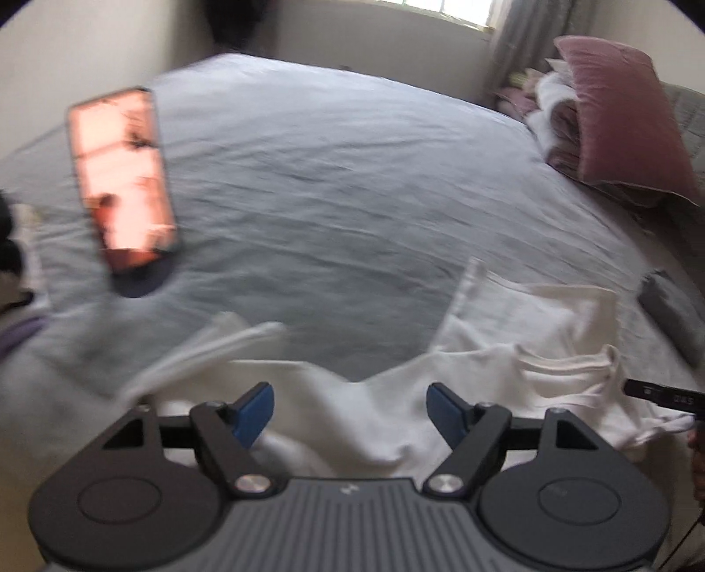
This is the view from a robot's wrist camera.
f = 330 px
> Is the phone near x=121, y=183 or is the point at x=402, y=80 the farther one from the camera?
The point at x=402, y=80.
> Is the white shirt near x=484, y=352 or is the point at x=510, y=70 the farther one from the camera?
The point at x=510, y=70.
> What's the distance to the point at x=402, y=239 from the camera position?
15 in.
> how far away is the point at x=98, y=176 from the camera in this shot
8 in.
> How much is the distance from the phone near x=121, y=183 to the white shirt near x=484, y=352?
13 in.
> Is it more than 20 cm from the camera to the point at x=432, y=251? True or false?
True.
